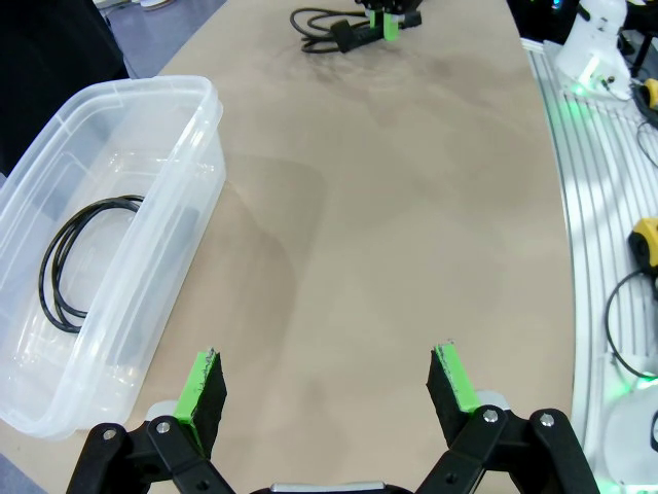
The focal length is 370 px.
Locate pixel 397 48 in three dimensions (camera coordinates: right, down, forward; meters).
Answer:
(0.106, -0.313, 0.506)

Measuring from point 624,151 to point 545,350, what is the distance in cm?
61.0

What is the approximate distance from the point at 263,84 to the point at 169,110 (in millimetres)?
177

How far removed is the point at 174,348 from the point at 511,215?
0.355 m

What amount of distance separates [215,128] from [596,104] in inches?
32.76

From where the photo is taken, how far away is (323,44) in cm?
51.6

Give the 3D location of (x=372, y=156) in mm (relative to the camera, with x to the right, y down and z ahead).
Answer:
(49, -106, 399)

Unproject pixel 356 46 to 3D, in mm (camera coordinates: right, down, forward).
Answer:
(42, -308, 498)

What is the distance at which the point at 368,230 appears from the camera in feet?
1.164

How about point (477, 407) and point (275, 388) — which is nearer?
point (477, 407)

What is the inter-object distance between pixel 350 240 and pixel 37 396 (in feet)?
1.172

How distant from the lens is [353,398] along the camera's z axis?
0.926 ft

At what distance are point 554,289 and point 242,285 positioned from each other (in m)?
0.298

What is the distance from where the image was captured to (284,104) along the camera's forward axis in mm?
451

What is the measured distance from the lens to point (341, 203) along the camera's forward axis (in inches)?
14.62

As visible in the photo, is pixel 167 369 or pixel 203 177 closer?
pixel 167 369

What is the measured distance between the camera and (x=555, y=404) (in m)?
0.262

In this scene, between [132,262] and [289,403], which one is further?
[289,403]

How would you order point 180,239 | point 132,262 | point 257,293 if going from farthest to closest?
point 257,293, point 180,239, point 132,262

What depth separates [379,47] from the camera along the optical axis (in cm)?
50.8

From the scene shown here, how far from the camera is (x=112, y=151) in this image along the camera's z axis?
398mm

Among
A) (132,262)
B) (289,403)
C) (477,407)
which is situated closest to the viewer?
(477,407)

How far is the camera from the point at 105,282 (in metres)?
0.212
